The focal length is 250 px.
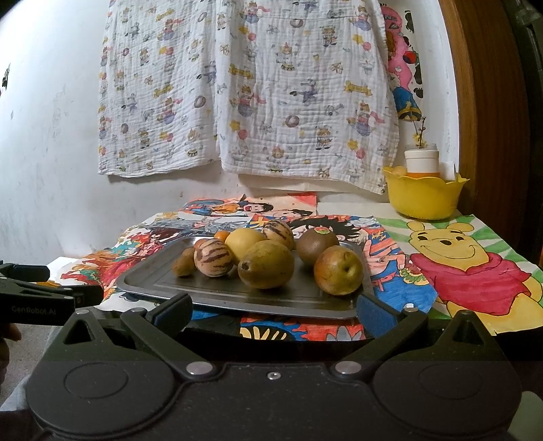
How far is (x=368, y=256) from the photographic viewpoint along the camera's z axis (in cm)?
33.9

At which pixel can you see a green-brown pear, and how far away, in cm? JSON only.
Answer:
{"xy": [266, 265], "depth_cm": 25.5}

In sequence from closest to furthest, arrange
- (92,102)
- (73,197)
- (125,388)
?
(125,388)
(92,102)
(73,197)

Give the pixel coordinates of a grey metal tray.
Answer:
(217, 295)

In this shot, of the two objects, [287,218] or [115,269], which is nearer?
[115,269]

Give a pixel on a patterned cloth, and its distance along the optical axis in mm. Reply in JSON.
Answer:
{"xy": [244, 88], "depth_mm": 572}

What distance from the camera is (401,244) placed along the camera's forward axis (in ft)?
1.217

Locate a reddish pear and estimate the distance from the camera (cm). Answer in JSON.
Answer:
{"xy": [338, 270], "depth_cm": 23.3}

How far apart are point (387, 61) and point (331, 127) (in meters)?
0.251

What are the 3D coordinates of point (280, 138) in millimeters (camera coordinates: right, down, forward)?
(13, -244, 617)

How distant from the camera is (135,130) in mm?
686

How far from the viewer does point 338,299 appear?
0.252 metres

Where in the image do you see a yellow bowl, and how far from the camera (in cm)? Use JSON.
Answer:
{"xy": [424, 197], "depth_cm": 44.4}

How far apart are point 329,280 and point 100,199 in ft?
3.156

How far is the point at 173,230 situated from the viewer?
0.478m

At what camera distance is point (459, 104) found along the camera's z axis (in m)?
0.443

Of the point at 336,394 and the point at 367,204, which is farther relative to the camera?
the point at 367,204

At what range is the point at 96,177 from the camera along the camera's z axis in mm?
792

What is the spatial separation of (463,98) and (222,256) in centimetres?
64.0

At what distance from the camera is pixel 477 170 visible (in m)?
0.434

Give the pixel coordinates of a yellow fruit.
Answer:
(244, 245)

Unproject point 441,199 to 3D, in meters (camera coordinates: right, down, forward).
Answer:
(0.337, -0.069, 0.430)

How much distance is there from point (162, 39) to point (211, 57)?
218mm
